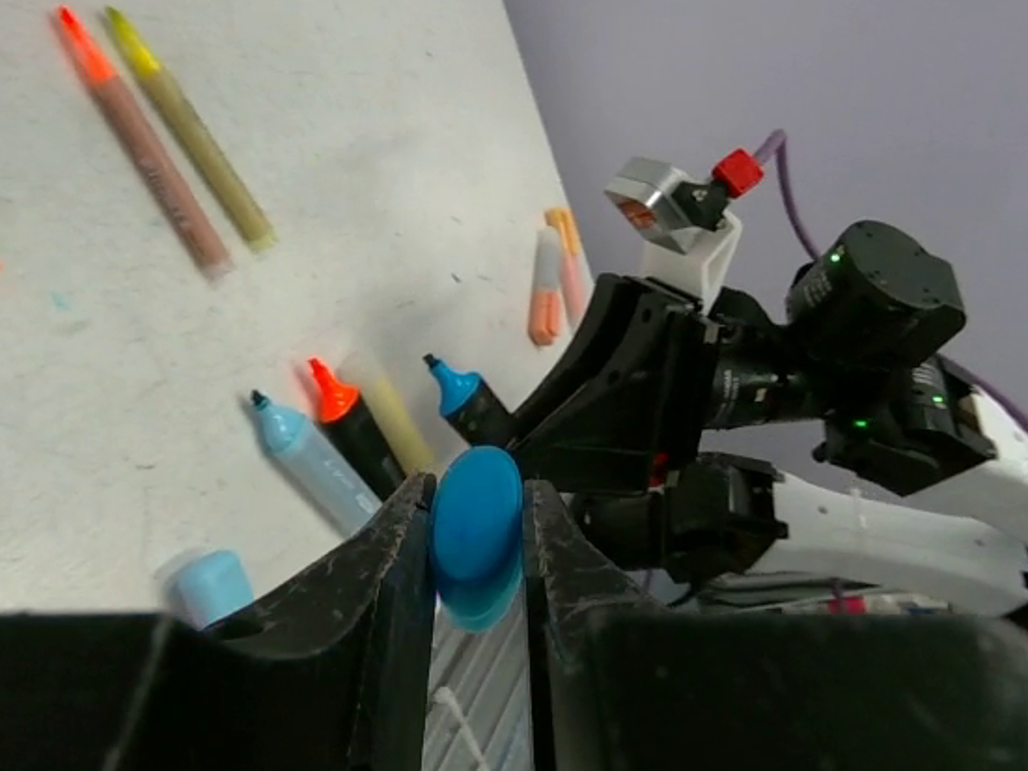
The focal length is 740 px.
Q1. What gripper opening do I need for the blue cap at column 478, row 497 (centimetres)?
A1. 1.3 centimetres wide.

Q2. How much length does the blue cap at column 478, row 497 have (centimetres)?
A2. 3.3 centimetres.

Q3. Give me the range from the camera to the pale blue highlighter at column 291, row 441. Use centimetres.
A3. Roughly 31.3 centimetres from the viewpoint.

Q4. Estimate depth: the orange cap at column 338, row 396. Use centimetres.
A4. 34.5 centimetres, roughly.

